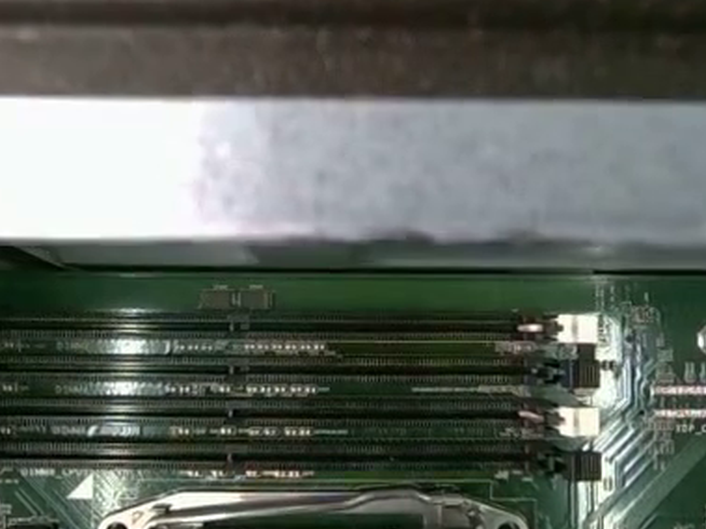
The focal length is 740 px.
**Give me the depth of pixel [446, 40]. Use mm. Just the number.**
34

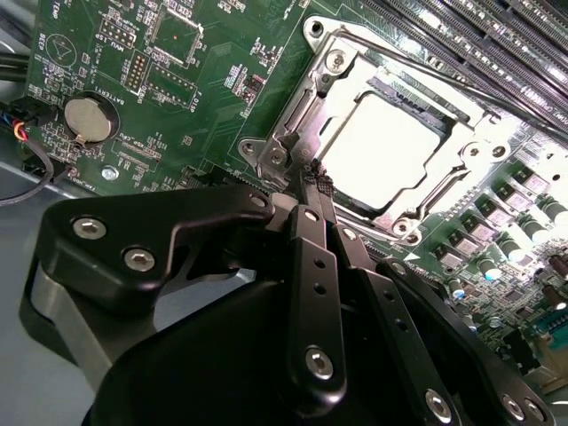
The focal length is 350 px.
**Give me the depth of pixel [508, 321]. Use mm. Just the number.**
208

